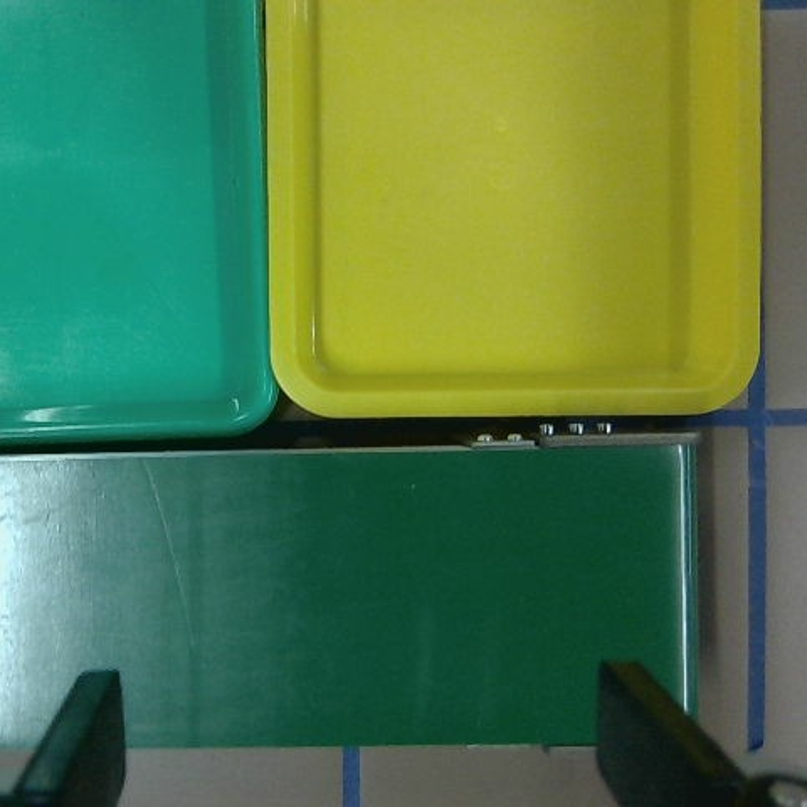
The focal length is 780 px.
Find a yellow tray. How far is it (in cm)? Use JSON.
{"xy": [516, 184], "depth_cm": 44.9}
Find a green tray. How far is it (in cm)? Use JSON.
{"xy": [42, 168], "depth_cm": 45.7}
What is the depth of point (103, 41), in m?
0.45
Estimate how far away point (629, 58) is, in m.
0.44
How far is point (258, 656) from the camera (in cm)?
39.5
